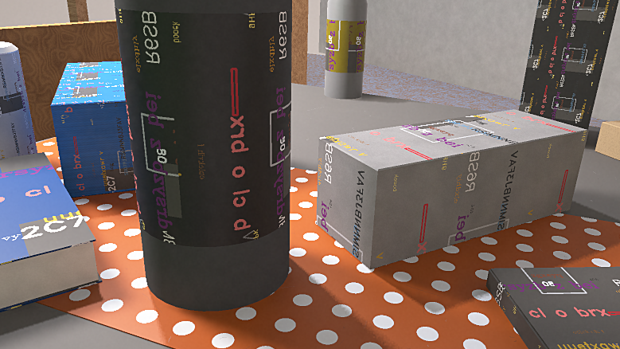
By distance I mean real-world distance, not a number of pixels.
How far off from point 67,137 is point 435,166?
277 mm

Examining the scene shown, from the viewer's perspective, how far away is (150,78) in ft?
0.743

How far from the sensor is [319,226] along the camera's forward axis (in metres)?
0.364

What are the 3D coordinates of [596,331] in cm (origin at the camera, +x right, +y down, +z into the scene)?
(14.1, 7.7, 24.3)

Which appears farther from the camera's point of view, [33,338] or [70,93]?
[70,93]

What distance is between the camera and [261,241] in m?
0.266

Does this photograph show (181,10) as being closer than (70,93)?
Yes

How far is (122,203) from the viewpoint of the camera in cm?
39.2

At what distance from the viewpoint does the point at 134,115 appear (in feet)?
0.796

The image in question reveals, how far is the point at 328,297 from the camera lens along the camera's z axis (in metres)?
0.283

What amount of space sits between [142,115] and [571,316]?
0.238 m

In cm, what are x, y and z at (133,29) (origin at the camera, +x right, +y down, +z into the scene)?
(-8.0, -6.6, 22.3)

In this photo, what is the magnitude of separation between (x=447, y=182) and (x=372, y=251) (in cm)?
6.7

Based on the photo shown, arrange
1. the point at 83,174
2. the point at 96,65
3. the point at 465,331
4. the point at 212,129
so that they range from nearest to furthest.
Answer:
the point at 212,129 < the point at 465,331 < the point at 83,174 < the point at 96,65

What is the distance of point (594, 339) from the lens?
23.7cm

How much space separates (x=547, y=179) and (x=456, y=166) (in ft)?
0.329

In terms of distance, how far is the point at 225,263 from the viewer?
0.852 ft
